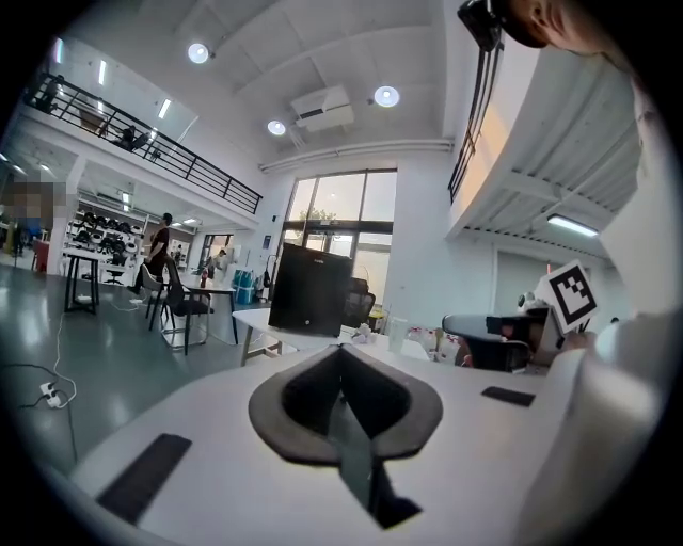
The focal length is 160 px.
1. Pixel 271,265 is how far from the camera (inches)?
Depth: 192.9 in.
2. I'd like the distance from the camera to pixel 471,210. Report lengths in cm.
Somewhere near 193.9 cm.
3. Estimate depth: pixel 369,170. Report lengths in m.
Approximately 4.508 m.
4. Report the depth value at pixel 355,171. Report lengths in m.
About 4.674 m.
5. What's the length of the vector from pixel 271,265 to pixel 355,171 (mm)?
Looks like 4039 mm.
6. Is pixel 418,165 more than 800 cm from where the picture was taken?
No.
